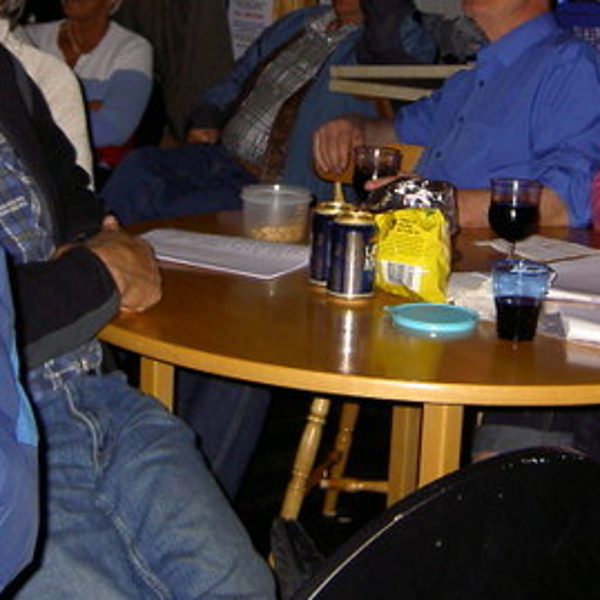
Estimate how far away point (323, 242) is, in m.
2.299
